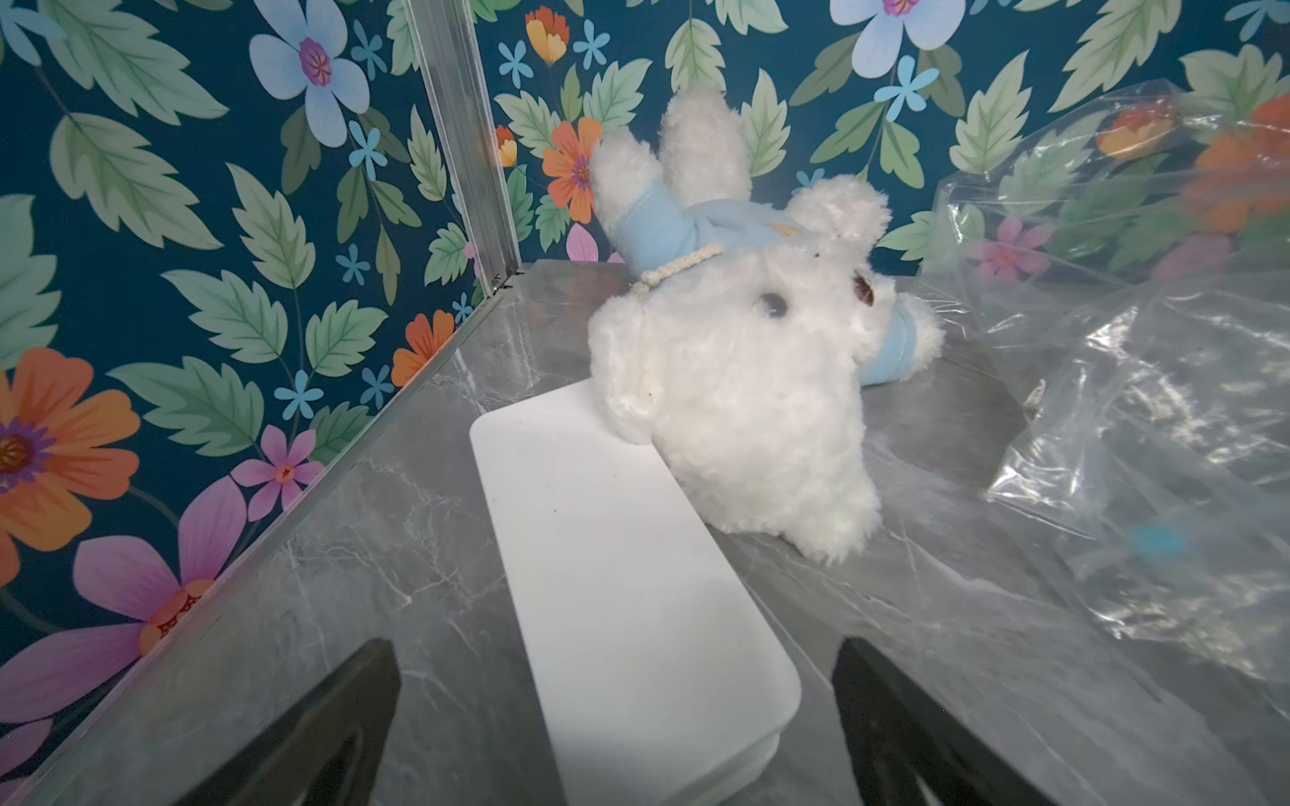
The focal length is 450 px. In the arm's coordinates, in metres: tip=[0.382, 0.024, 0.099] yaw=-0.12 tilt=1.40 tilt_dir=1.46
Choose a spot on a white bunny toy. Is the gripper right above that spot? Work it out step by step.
White bunny toy: pixel (759, 320)
Where the gripper would land: (634, 732)
Offset right in the picture ≈ 0.054 m
Offset up in the picture ≈ 0.113 m
Picture right, in the arm's axes = (cos(yaw), sin(yaw)) = (cos(-0.12), sin(-0.12)) = (0.993, -0.120)
Picture up, in the arm's axes = (-sin(yaw), cos(yaw)) = (0.120, 0.993)
Move = offset right × picture right + offset up × picture up = 0.054 × (0.993, -0.120) + 0.113 × (0.120, 0.993) = (0.067, 0.106) m
Target = tip + move = (0.382, 0.024) + (0.067, 0.106) = (0.449, 0.130) m
Distance to move = √(0.067² + 0.106²) = 0.125 m
Lined up (within 0.02 m)? 0.125 ≥ 0.02, so no
